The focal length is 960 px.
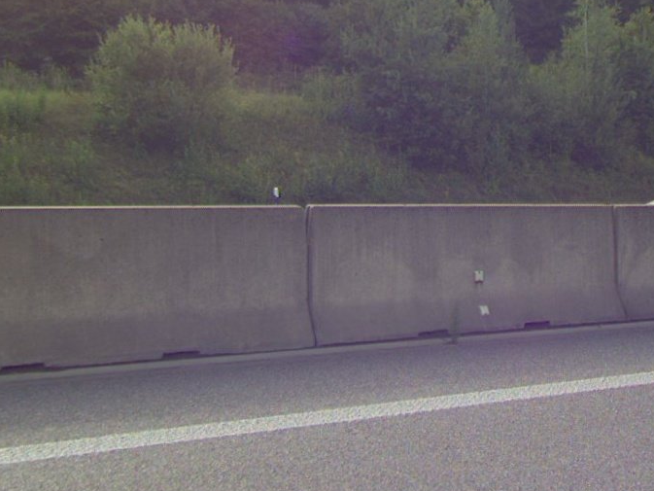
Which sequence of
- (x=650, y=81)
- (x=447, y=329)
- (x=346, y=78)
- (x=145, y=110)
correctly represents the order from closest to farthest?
(x=447, y=329) < (x=145, y=110) < (x=346, y=78) < (x=650, y=81)

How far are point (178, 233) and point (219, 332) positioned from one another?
2.72 feet

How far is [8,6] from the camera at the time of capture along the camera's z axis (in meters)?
37.2

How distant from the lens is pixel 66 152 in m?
28.9

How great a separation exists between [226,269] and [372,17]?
29012mm

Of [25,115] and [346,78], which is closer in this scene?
[25,115]

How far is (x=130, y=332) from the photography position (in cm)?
769

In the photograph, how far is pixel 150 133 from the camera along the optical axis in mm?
31256

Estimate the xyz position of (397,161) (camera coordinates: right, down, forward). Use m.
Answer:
(2.53, -2.84, 33.56)

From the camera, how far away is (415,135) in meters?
33.9

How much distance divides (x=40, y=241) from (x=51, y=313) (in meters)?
0.53

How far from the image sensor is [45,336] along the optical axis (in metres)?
7.40

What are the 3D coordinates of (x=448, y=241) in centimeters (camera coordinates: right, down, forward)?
(115, -4, 900)

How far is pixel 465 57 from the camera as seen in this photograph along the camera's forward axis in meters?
33.8

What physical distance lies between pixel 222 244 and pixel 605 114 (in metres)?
31.2

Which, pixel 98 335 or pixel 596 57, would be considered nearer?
pixel 98 335

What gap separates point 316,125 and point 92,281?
88.9 ft

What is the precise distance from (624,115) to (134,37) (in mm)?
20952

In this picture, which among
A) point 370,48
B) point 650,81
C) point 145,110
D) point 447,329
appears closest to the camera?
point 447,329

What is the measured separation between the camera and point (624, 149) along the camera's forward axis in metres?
38.9

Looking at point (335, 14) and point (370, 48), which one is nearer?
point (370, 48)

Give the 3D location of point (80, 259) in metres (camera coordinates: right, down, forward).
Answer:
(-1.89, 0.09, 7.64)

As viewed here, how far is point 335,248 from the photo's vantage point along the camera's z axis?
27.9 feet
